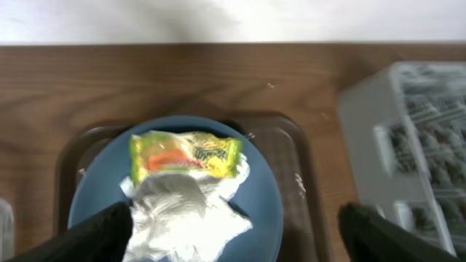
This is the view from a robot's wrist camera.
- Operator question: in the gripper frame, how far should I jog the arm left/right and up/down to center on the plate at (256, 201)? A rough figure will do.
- The gripper should go 3 cm to the right and 13 cm down.
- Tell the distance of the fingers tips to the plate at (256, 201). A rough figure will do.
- Estimated at 19 cm.
